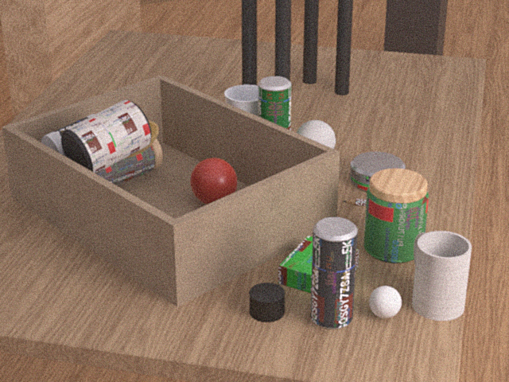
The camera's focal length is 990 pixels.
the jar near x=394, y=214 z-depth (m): 1.32
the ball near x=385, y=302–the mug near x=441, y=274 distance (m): 0.08
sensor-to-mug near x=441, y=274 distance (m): 1.21
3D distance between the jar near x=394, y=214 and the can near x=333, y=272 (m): 0.18
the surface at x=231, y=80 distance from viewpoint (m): 1.94
